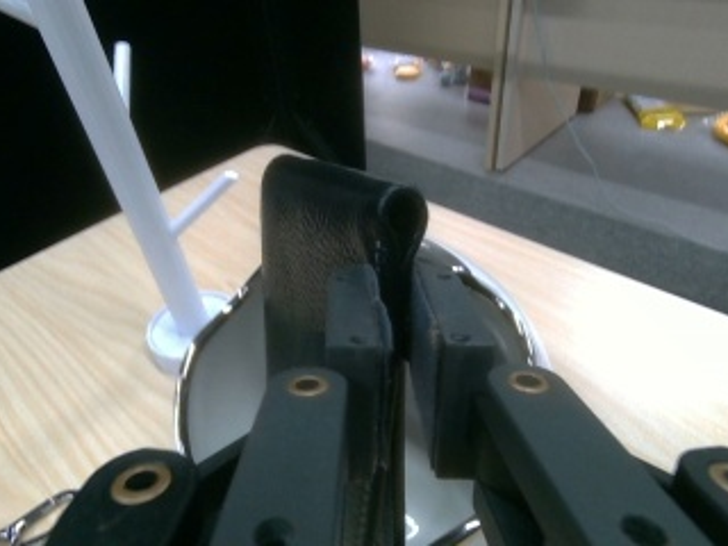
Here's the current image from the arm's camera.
Of pixel 717,410 and pixel 535,219, the one with the larger depth is pixel 535,219.
Between pixel 685,396 and pixel 669,112, the more distant from the lens is pixel 669,112.
distance from pixel 17,369 to pixel 717,410 is roughly 39.2 cm
From the camera's viewpoint, the farther of pixel 472,408 and pixel 17,369 is pixel 17,369.
Pixel 572,214 lies at a distance from pixel 669,112 of about 83.5 cm.
The 3D distance between pixel 472,408 and pixel 535,219 comes to 158.1 cm.
The distance from the camera to pixel 572,214 is 156.5 cm.
